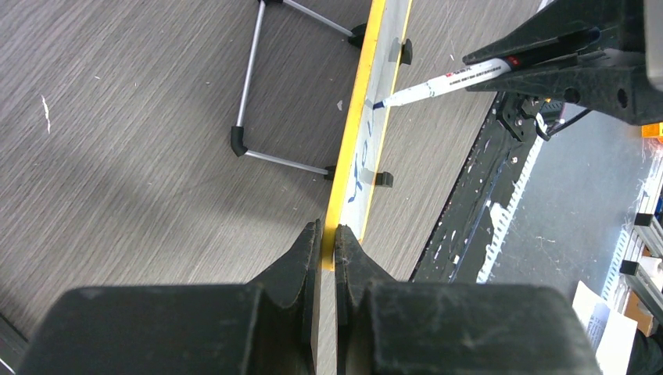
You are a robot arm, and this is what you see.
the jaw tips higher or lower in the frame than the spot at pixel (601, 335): Higher
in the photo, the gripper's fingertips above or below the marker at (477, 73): Below
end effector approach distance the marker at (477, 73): 0.090 m
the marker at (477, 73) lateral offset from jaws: Right by 0.085 m
